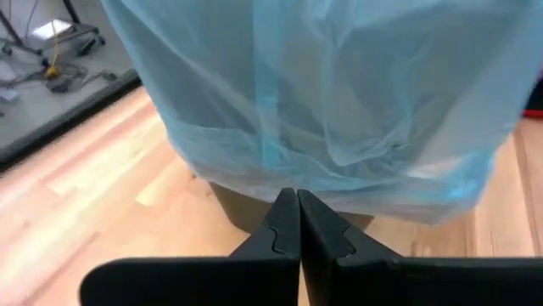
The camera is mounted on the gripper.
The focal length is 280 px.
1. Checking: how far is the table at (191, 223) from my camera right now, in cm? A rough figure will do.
About 29 cm
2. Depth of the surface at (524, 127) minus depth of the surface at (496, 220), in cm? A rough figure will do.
About 10 cm
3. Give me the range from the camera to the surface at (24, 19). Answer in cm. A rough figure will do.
About 247 cm
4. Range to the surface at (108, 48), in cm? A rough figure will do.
About 260 cm
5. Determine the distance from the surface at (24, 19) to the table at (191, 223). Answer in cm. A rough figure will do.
About 334 cm
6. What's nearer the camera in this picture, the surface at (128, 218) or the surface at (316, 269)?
The surface at (316, 269)
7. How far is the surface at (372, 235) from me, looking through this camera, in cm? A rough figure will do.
About 28 cm
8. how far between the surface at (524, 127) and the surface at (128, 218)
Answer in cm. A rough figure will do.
About 54 cm
